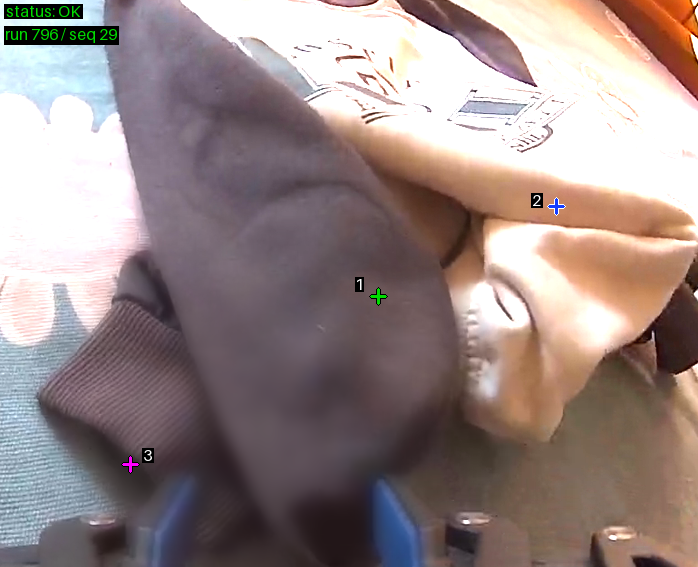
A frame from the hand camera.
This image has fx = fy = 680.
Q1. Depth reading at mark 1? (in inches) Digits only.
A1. 7.4

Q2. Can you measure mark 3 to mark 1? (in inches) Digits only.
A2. 3.3

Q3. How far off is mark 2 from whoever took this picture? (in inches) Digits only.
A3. 8.6

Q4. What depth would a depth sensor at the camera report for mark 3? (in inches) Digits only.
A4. 7.1

